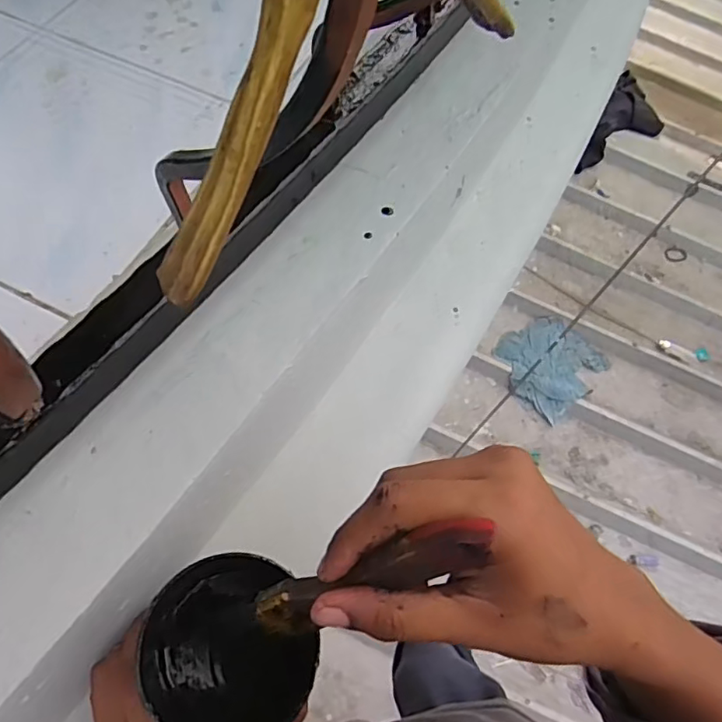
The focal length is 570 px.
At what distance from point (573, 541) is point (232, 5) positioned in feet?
2.46

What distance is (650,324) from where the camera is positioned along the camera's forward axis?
68.08 inches

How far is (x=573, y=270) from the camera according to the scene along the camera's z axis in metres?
1.76

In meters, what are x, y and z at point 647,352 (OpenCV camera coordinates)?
(0.846, -0.026, 1.684)

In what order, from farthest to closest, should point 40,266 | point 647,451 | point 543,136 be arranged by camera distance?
1. point 647,451
2. point 543,136
3. point 40,266

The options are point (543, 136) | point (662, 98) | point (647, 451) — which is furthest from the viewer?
point (662, 98)

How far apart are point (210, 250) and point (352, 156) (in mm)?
329

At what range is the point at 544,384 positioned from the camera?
62.43 inches

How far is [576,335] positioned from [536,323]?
121 mm

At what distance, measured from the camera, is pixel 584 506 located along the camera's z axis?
145.4cm

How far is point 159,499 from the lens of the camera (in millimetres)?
323

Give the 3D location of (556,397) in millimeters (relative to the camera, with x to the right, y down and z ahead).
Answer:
(542, 100, 1582)

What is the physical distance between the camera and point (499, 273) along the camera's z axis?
1.846 feet

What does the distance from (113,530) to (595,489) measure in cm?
141.6

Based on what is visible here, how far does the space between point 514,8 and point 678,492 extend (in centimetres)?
141.5

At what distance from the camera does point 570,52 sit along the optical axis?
686 mm

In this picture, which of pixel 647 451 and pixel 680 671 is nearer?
pixel 680 671

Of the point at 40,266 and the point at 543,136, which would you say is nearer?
the point at 40,266

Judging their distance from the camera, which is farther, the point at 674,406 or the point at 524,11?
the point at 674,406

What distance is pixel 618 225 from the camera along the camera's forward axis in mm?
1868

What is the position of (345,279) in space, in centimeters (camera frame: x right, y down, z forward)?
(-1.0, -5.6, 39.4)

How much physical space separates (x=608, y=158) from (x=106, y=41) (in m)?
1.80

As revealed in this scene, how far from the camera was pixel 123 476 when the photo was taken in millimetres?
327
